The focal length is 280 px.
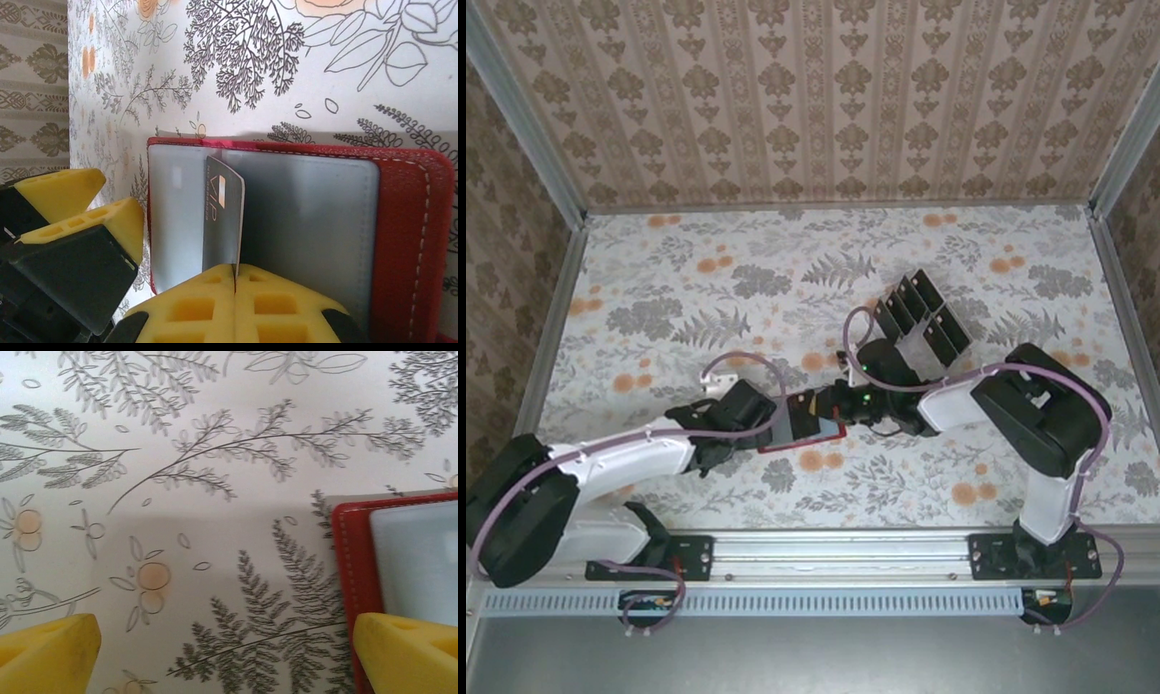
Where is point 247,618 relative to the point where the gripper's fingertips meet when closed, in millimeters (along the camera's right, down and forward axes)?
(4, 2, 13)

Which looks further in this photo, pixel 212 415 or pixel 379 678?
pixel 212 415

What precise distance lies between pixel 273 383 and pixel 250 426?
0.069ft

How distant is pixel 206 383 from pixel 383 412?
74mm

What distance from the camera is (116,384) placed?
120mm

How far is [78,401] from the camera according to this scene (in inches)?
4.72

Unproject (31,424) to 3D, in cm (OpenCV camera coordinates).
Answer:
(-8.7, -4.3, 12.0)

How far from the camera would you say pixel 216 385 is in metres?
0.118

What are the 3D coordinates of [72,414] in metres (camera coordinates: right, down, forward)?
(-0.069, -0.047, 0.119)

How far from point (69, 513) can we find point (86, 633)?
54 mm

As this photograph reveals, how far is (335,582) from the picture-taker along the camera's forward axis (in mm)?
106

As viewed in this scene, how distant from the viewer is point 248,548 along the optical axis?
0.359ft

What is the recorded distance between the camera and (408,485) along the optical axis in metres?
0.109

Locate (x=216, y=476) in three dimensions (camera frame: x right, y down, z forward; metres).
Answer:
(-0.006, -0.019, 0.113)

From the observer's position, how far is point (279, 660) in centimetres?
10.4

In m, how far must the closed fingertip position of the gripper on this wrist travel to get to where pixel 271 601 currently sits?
0.019

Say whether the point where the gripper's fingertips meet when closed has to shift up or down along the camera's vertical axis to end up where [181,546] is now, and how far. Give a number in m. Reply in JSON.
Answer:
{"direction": "up", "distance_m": 0.025}

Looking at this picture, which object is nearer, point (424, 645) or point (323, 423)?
point (424, 645)

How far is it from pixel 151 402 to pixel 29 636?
0.095 m

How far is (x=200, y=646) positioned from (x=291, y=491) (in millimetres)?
70

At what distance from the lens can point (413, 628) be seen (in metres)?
0.078

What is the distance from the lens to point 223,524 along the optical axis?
111 millimetres

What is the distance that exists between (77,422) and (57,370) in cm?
2.7

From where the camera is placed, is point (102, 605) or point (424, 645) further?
point (102, 605)

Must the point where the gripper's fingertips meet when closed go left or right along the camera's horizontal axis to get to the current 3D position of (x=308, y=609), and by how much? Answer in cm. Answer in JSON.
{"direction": "right", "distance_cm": 2.8}
